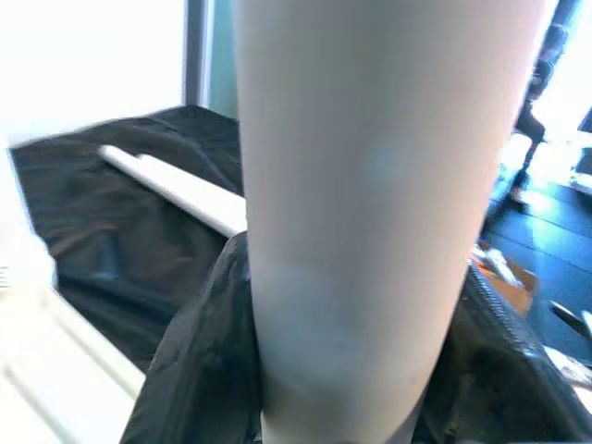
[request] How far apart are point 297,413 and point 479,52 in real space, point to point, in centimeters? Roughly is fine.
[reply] Around 6 cm.
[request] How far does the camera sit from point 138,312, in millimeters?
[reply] Around 372 mm.
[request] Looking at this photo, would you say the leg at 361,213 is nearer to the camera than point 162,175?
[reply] Yes.
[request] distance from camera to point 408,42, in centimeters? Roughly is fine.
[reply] Around 4 cm.
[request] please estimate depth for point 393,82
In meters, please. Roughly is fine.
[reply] Around 0.04 m.
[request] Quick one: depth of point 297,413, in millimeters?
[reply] Around 63 mm.
